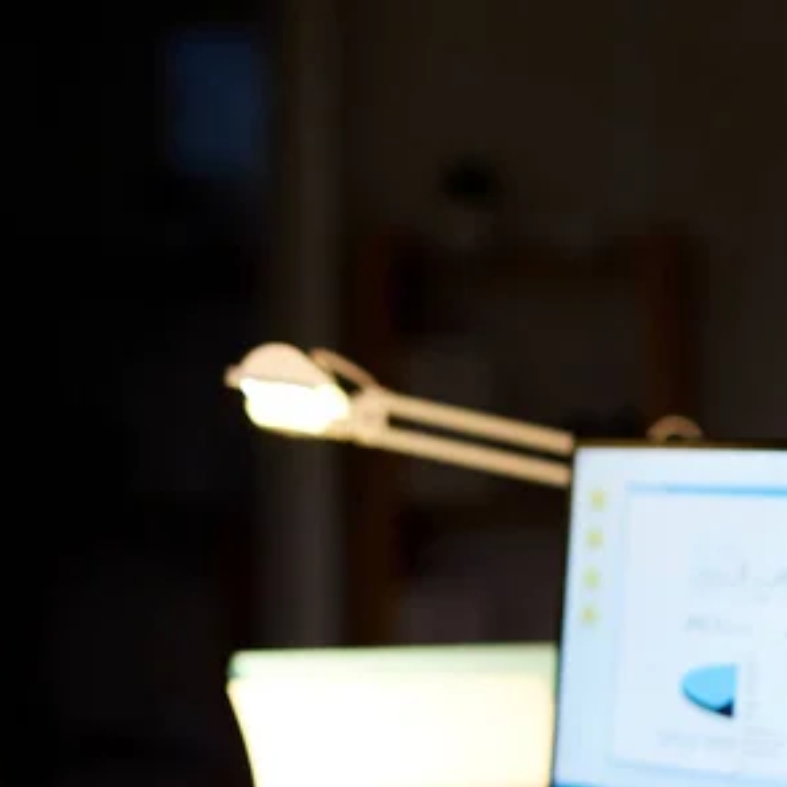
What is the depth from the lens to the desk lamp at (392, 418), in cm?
396.6
